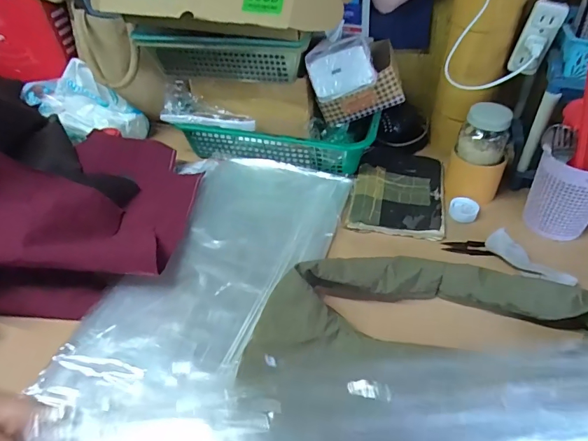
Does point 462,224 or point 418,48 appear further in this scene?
point 418,48

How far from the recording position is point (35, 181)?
53.3cm

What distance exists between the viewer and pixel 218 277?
0.52 m

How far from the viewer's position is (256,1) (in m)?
0.49

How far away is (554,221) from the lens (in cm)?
53.4

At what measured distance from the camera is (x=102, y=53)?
718 mm

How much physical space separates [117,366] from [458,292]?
1.244ft

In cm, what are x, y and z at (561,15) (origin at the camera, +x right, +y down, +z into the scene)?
(36.3, -27.9, 52.1)

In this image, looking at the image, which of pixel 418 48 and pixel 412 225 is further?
pixel 418 48

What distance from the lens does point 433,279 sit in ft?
1.50

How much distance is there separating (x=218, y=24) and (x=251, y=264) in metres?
0.30

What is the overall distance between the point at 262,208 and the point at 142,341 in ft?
0.80

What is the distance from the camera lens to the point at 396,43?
70.7cm

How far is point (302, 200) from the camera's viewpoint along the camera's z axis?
60.8 centimetres

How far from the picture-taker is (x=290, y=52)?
55.7cm

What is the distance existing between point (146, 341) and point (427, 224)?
39.8 cm

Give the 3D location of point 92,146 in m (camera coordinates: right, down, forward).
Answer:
(-0.325, -0.120, 0.679)

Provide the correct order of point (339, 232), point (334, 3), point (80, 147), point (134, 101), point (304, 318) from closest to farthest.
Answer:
point (304, 318)
point (334, 3)
point (339, 232)
point (80, 147)
point (134, 101)

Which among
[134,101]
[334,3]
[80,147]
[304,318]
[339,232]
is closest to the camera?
[304,318]

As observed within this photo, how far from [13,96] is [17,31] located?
4.78 inches

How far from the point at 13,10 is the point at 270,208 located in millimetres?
623

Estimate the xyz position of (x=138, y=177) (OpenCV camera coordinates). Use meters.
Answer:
(-0.252, -0.070, 0.678)
